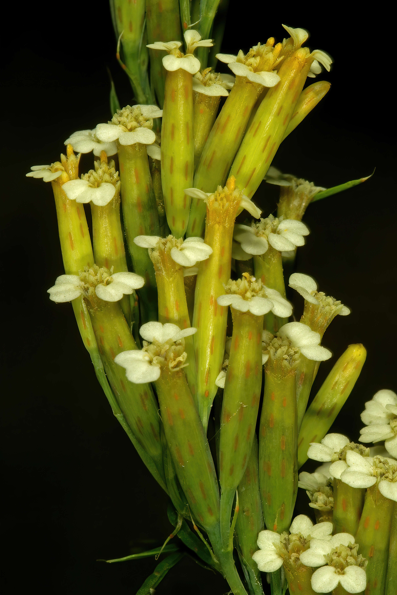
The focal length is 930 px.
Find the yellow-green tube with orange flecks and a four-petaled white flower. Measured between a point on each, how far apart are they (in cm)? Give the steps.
Yellow-green tube with orange flecks: at (210, 292), depth ≈ 4.5 cm
Four-petaled white flower: at (101, 290), depth ≈ 4.4 cm
Difference in the image plane ≈ 0.5 cm
Depth difference = 4.5 - 4.4 = 0.1 cm
Total distance = √(difference in the image plane² + depth difference²) = √(0.5² + 0.1²) = 0.5 cm
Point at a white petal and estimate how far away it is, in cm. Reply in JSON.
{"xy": [137, 137], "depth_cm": 4.6}
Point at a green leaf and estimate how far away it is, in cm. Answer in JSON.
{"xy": [145, 554], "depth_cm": 4.7}
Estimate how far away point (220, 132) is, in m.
0.05
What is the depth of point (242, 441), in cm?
4.5
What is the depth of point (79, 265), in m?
0.05
